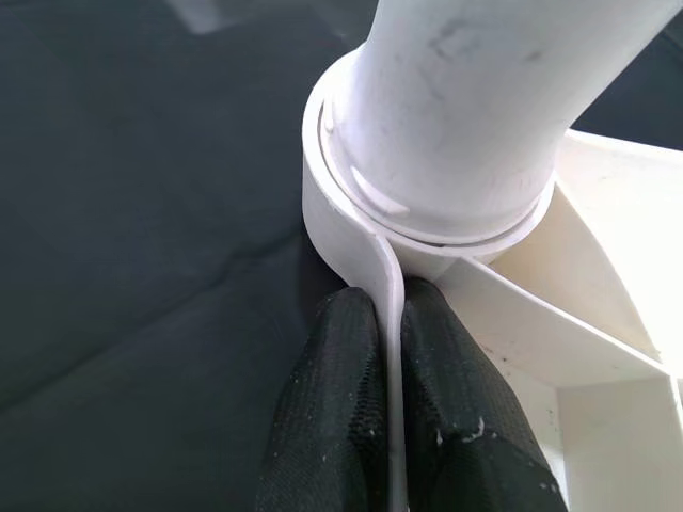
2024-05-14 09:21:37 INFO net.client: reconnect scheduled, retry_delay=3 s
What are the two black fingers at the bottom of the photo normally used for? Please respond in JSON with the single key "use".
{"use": "gripping and holding objects"}

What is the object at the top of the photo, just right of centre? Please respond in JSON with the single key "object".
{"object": "a smooth white cylinder"}

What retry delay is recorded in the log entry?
The recorded retry delay is 3 s.

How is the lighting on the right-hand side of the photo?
The right-hand side is brightly lit, with some pale surfaces appearing washed out.

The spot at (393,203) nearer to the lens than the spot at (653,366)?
yes

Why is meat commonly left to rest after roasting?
Resting allows the juices to redistribute, so that the meat remains moist when it is carved.

